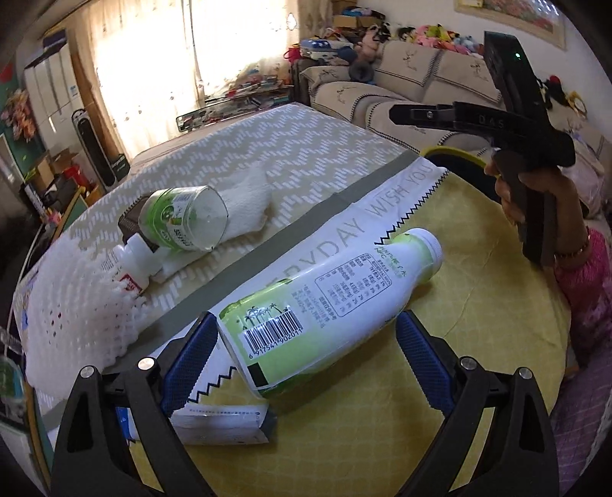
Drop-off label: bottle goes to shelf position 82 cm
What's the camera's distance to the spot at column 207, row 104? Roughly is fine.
Approximately 2002 mm.
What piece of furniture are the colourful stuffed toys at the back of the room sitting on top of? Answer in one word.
Sofa
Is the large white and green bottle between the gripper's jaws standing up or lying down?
Lying down.
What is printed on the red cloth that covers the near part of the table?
The cloth is yellow, not red.
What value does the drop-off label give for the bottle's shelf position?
The label gives a shelf position of 82 cm.
